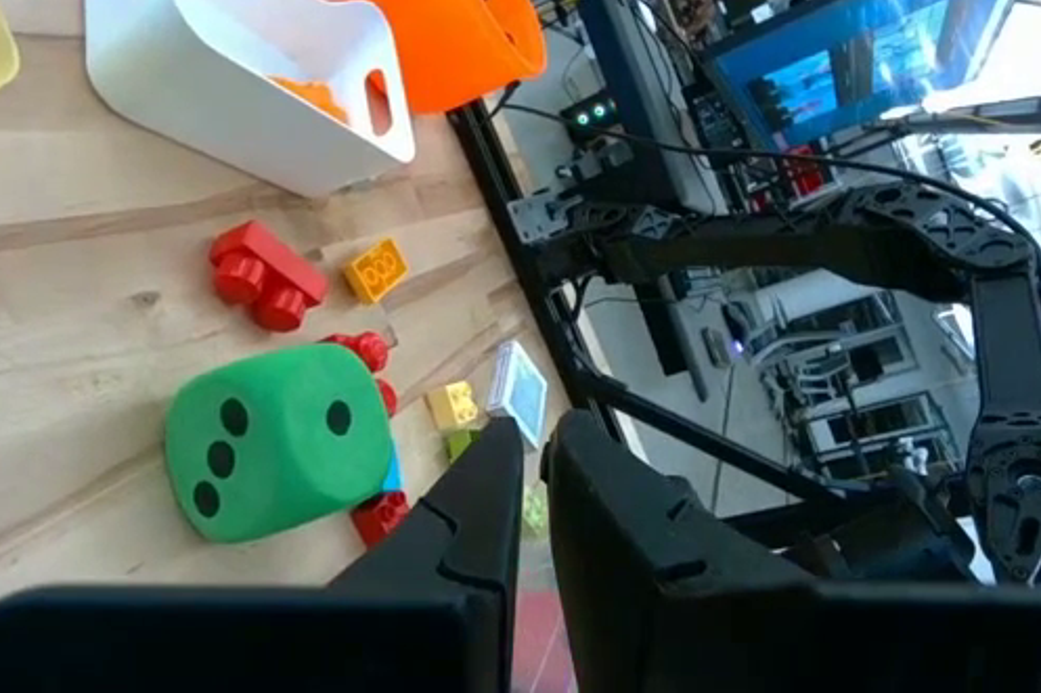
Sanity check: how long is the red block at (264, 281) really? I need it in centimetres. 6.3 cm
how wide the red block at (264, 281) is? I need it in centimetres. 4.2 cm
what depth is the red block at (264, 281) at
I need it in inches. 15.4 in
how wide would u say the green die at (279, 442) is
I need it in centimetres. 10.3 cm
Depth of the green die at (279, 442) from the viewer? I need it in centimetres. 28.8 cm
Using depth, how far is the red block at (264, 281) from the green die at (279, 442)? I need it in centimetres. 13.2 cm
